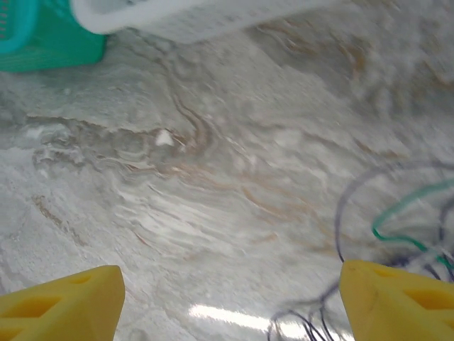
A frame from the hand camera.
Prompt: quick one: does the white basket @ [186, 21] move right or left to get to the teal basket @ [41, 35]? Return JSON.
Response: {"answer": "left"}

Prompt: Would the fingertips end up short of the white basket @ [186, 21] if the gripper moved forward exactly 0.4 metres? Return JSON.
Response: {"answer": false}

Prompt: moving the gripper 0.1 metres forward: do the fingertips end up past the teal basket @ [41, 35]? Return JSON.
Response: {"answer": false}

